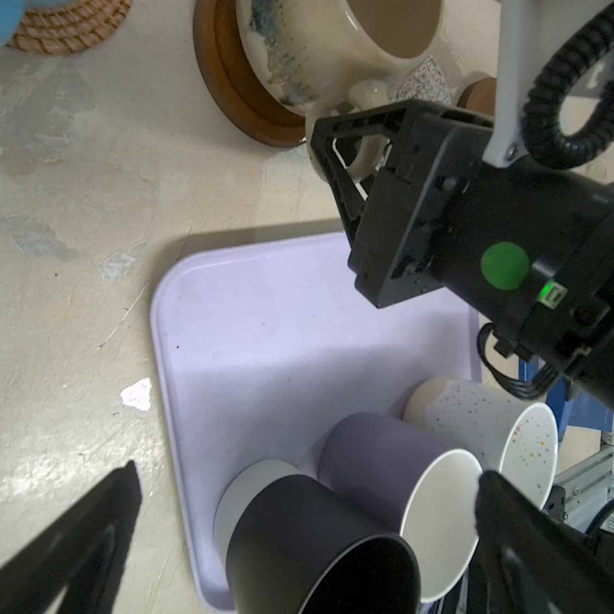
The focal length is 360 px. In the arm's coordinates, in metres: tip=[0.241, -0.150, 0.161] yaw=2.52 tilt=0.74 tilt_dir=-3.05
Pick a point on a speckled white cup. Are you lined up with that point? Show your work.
Speckled white cup: at (468, 413)
Spot straight below the gripper: (172, 375)
Offset right in the image ≈ 0.209 m
Offset up in the image ≈ -0.046 m
Image right, in the arm's axes = (cos(yaw), sin(yaw)) = (cos(2.52), sin(2.52)) = (-0.813, 0.582)
Image up, in the arm's axes = (-sin(yaw), cos(yaw)) = (-0.582, -0.813)
Move = offset right × image right + offset up × image up = 0.209 × (-0.813, 0.582) + (-0.046) × (-0.582, -0.813) = (-0.143, 0.159) m
New position = tip + move = (0.241, -0.150) + (-0.143, 0.159) = (0.098, 0.009) m
Distance to move = √((-0.143)² + 0.159²) = 0.214 m
Lined up (within 0.02 m)? 0.214 ≥ 0.02, so no
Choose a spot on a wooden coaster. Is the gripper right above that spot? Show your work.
Wooden coaster: at (241, 97)
Spot straight below the gripper: (172, 375)
Offset right in the image ≈ 0.039 m
Offset up in the image ≈ 0.156 m
Image right, in the arm's axes = (cos(yaw), sin(yaw)) = (cos(2.52), sin(2.52)) = (-0.813, 0.582)
Image up, in the arm's axes = (-sin(yaw), cos(yaw)) = (-0.582, -0.813)
Move = offset right × image right + offset up × image up = 0.039 × (-0.813, 0.582) + 0.156 × (-0.582, -0.813) = (-0.122, -0.104) m
New position = tip + move = (0.241, -0.150) + (-0.122, -0.104) = (0.119, -0.254) m
Distance to move = √((-0.122)² + (-0.104)²) = 0.160 m
Lined up (within 0.02 m)? 0.160 ≥ 0.02, so no
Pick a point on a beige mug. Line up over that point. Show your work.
Beige mug: at (338, 32)
Spot straight below the gripper: (172, 375)
Offset right in the image ≈ 0.046 m
Offset up in the image ≈ 0.151 m
Image right, in the arm's axes = (cos(yaw), sin(yaw)) = (cos(2.52), sin(2.52)) = (-0.813, 0.582)
Image up, in the arm's axes = (-sin(yaw), cos(yaw)) = (-0.582, -0.813)
Move = offset right × image right + offset up × image up = 0.046 × (-0.813, 0.582) + 0.151 × (-0.582, -0.813) = (-0.125, -0.096) m
New position = tip + move = (0.241, -0.150) + (-0.125, -0.096) = (0.116, -0.246) m
Distance to move = √((-0.125)² + (-0.096)²) = 0.158 m
Lined up already (within 0.02 m)? 0.158 ≥ 0.02, so no
